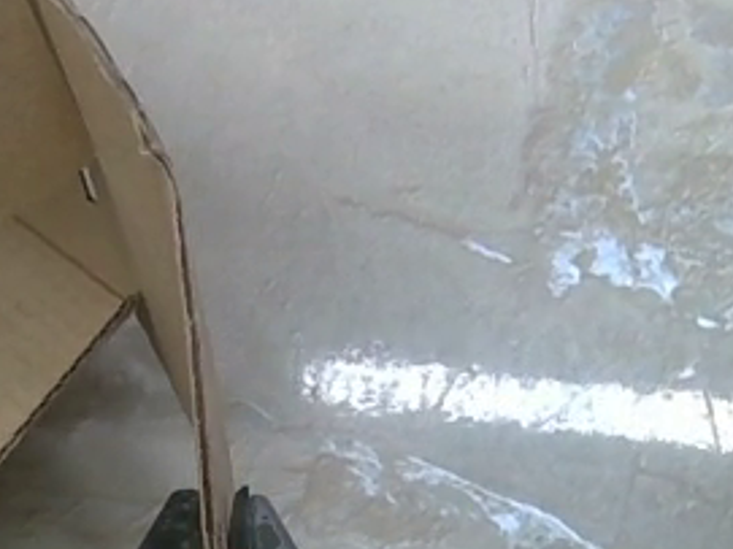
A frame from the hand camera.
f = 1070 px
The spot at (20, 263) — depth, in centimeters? approx. 21.1 centimeters
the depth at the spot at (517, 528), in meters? approx. 0.251 meters
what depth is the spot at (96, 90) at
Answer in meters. approx. 0.144 meters
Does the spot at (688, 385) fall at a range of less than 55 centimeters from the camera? yes
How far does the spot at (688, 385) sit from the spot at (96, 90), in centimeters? approx. 16.7 centimeters
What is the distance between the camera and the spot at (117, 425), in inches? approx. 10.2 inches
